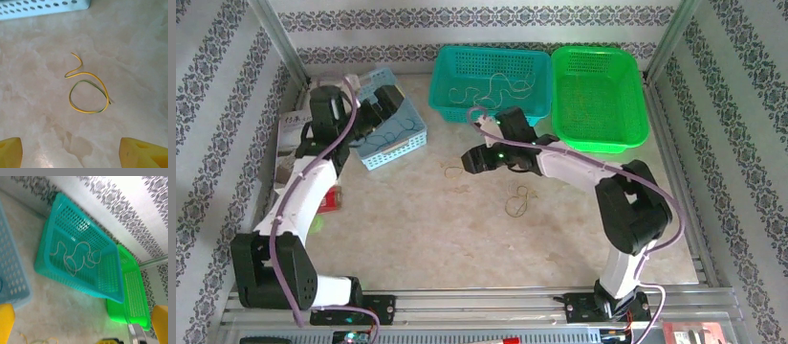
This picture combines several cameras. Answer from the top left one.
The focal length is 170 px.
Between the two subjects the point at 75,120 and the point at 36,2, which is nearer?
the point at 75,120

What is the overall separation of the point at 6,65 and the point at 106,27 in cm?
17.7

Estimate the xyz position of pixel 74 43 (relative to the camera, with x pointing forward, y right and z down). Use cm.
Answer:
(23.7, -1.4, -5.9)

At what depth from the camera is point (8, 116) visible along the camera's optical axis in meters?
0.245

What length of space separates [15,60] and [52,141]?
14.9 centimetres

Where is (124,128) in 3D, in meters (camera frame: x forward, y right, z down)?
(0.185, 0.044, 0.048)

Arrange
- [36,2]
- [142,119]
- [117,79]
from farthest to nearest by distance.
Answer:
1. [36,2]
2. [117,79]
3. [142,119]

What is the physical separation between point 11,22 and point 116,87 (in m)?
0.232

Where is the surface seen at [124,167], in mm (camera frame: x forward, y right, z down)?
(90, 21, 45)

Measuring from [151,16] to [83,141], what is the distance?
0.563 feet

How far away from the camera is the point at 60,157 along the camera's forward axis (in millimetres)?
201

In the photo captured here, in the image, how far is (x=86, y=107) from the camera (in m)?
0.206

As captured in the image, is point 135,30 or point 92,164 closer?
point 92,164

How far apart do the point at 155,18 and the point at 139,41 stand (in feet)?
0.112

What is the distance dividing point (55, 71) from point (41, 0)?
0.103 m

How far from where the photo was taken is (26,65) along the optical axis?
10.19 inches

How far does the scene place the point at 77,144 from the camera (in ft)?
0.651

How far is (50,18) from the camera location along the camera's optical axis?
0.267 meters

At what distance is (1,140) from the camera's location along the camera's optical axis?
23.8cm

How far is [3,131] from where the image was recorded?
0.241 metres

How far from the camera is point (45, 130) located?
0.713ft

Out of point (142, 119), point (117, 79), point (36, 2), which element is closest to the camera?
point (142, 119)
